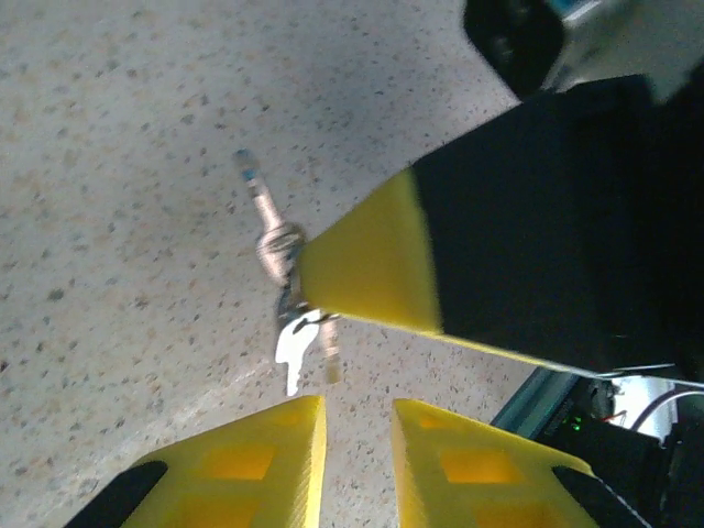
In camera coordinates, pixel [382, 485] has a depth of 0.224 metres.
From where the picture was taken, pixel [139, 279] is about 0.142 metres away.
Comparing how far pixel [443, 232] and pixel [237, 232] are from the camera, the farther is pixel [237, 232].
